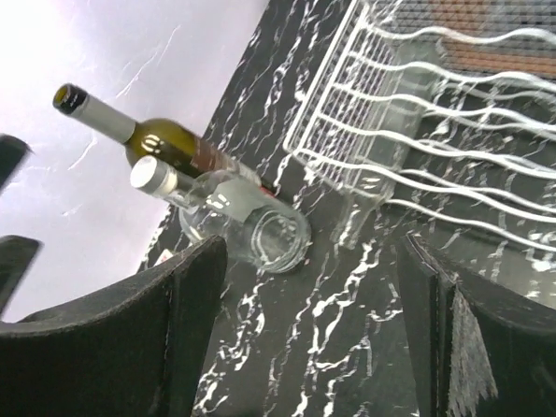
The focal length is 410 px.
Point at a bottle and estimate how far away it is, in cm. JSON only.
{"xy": [155, 136], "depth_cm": 42.6}
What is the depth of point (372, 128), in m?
0.536
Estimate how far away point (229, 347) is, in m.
0.536
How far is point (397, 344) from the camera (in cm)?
43.8
